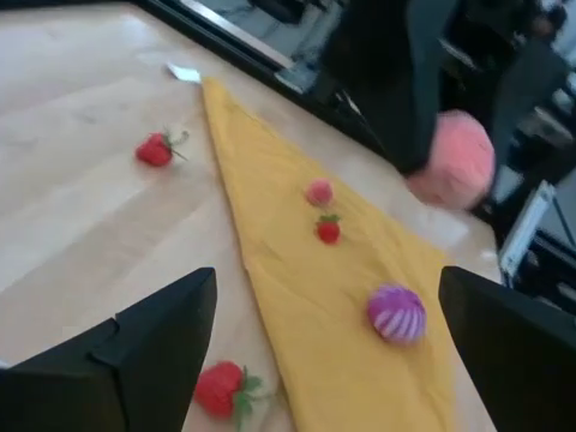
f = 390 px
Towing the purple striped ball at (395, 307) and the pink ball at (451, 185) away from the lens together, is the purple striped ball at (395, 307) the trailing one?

No.

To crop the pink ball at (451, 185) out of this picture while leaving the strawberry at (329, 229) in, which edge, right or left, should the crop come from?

Right.

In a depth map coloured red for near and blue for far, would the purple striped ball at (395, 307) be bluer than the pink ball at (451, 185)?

Yes.

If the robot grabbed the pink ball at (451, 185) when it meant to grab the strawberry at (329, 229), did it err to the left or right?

Right.

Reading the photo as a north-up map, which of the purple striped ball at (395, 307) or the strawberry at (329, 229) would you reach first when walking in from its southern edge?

The purple striped ball.

